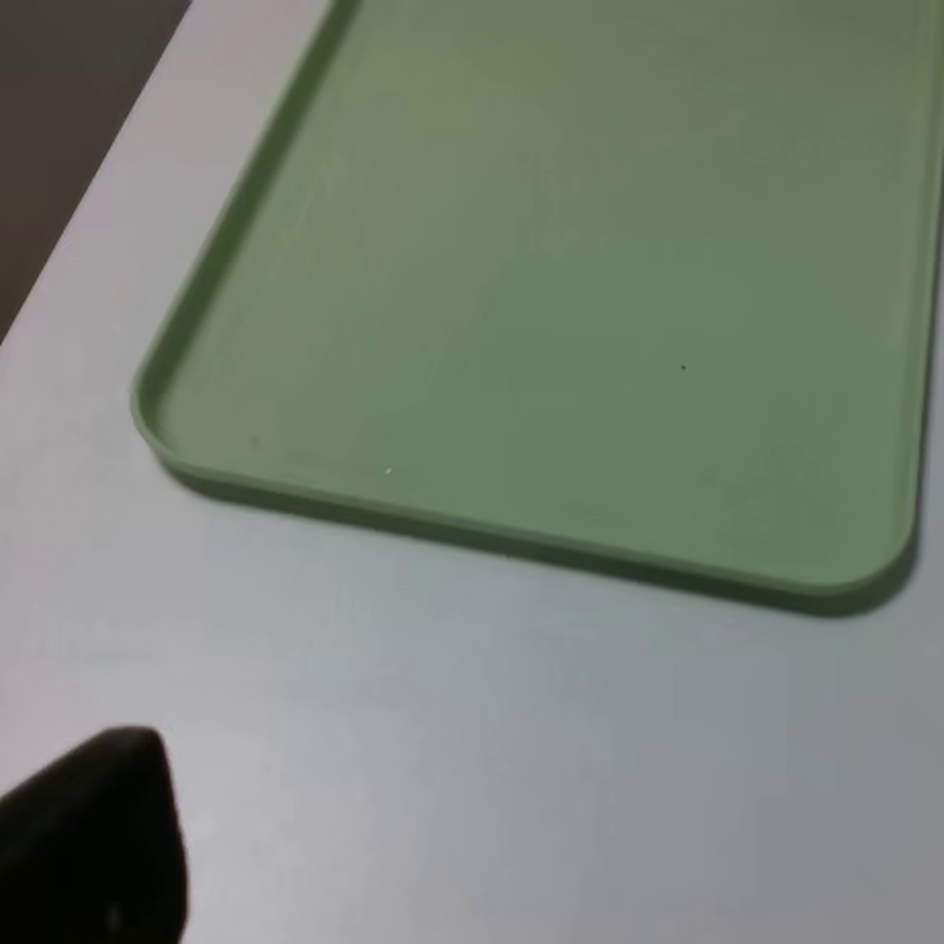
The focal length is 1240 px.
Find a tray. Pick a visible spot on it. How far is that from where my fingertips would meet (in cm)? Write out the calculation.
Where the fingertips would meet: at (680, 802), depth ≈ 12.4 cm
Tray: at (562, 277), depth ≈ 44.8 cm
Ahead = object depth − fingertip depth = 44.8 − 12.4 = 32.4 cm
Right of the fingertips ≈ -3.4 cm
Down from the fingertips ≈ -11.0 cm
Total distance = √(ahead² + right² + down²) = √(32.4² + (-3.4)² + (-11.0)²) = 34.4 cm
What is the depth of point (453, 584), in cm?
37.8
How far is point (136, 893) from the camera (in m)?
0.096
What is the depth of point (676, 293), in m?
0.447
